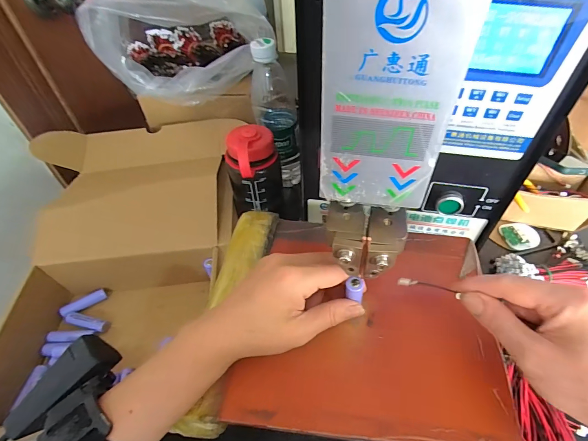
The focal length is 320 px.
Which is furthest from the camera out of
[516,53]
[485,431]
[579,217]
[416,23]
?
[579,217]

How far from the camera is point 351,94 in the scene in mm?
164

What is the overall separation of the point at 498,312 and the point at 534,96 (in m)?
0.184

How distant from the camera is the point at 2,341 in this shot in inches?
13.98

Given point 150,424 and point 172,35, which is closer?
point 150,424

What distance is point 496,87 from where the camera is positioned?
25.9cm

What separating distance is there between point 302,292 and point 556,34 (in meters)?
0.266

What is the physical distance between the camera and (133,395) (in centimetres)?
22.2

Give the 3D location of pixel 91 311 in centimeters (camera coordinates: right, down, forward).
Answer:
(-25.3, 11.6, 43.5)

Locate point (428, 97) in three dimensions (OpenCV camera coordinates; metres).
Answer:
(0.067, -0.061, 0.156)

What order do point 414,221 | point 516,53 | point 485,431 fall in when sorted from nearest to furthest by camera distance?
point 485,431 < point 516,53 < point 414,221

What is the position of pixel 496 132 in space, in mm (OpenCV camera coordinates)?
(190, -82, 288)

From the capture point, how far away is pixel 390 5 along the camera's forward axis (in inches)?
5.27

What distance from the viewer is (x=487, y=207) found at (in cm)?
35.4

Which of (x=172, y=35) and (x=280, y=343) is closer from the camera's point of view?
(x=280, y=343)

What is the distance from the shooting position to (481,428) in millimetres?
217

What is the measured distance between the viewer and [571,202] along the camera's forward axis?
1.498 ft

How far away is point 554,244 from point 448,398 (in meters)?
0.390

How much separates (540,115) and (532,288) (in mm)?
164

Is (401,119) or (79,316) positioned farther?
(79,316)

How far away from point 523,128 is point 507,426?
247 mm

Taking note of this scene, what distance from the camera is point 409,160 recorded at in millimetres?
184

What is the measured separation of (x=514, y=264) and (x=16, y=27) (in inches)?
30.22
